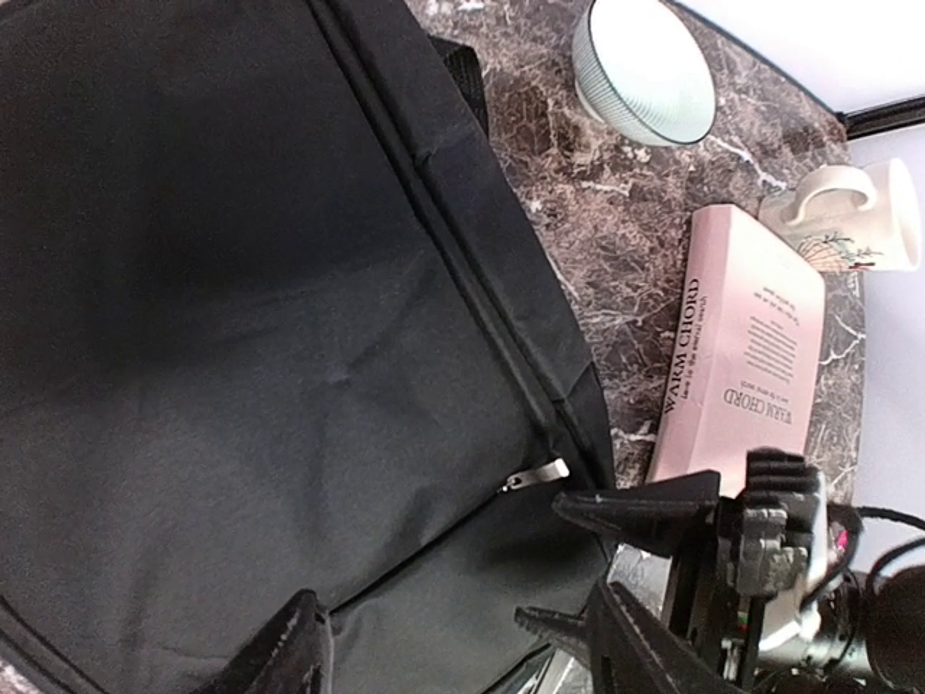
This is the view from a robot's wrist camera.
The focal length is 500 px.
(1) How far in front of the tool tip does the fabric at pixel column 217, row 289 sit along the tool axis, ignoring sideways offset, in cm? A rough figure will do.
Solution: 9 cm.
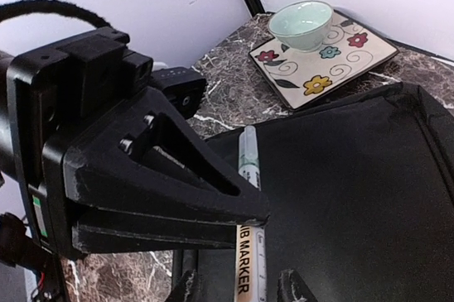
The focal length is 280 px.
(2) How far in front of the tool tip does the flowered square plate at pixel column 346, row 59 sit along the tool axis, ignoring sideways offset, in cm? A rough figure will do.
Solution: 39 cm.
